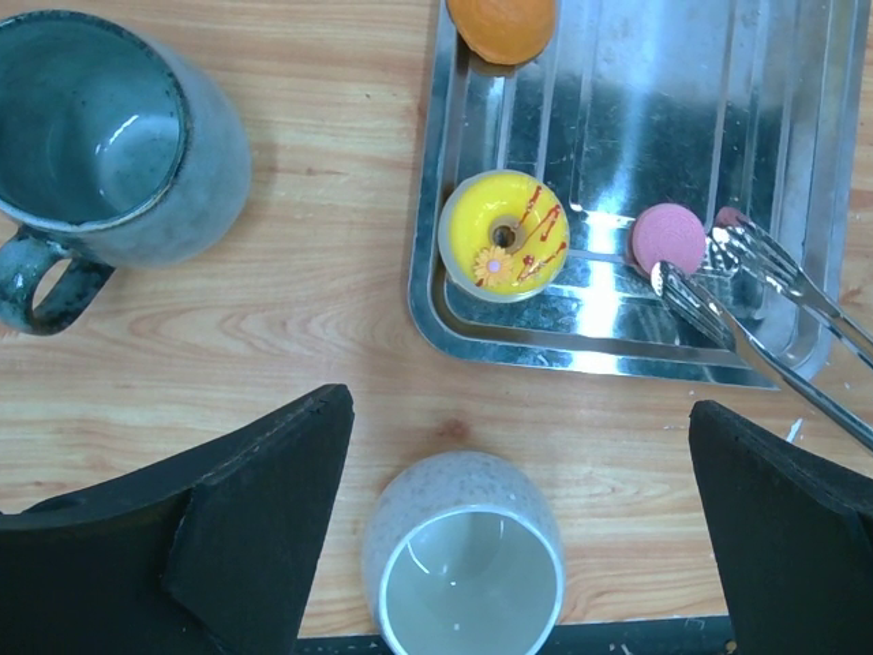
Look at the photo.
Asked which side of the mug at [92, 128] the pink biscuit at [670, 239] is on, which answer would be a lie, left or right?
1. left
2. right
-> 1
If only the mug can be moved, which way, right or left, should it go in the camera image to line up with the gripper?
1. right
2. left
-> 1
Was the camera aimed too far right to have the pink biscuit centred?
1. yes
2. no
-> 2
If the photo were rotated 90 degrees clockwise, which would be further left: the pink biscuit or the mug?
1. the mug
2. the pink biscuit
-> 2
